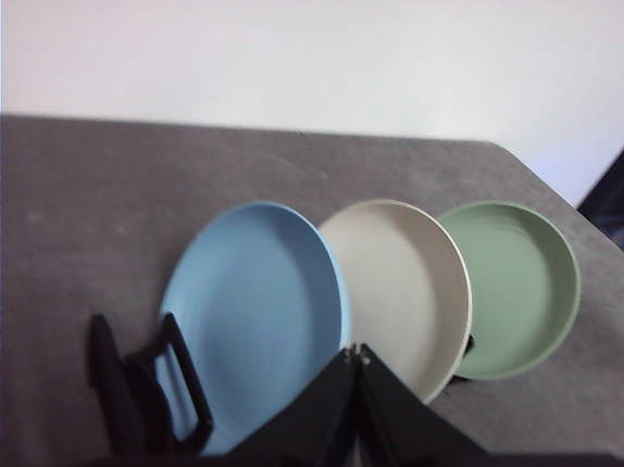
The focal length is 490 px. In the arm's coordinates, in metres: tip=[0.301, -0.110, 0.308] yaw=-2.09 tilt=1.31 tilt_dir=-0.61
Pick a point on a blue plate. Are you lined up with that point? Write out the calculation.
Blue plate: pixel (257, 298)
Where the gripper would land if lowered vertically: below the image
Error right in the image ≈ -0.024 m
Error up in the image ≈ 0.215 m
Image right, in the arm's axes = (cos(yaw), sin(yaw)) = (cos(-2.09), sin(-2.09)) = (-0.496, -0.868)
Image up, in the arm's axes = (-sin(yaw), cos(yaw)) = (0.868, -0.496)
Move = error right × image right + error up × image up = -0.024 × (-0.496, -0.868) + 0.215 × (0.868, -0.496) = (0.199, -0.086) m
Target = tip + move = (0.301, -0.110) + (0.199, -0.086) = (0.500, -0.196) m
Length of the move = √(0.199² + (-0.086)²) = 0.217 m
Lined up (within 0.02 m)? 0.217 ≥ 0.02, so no
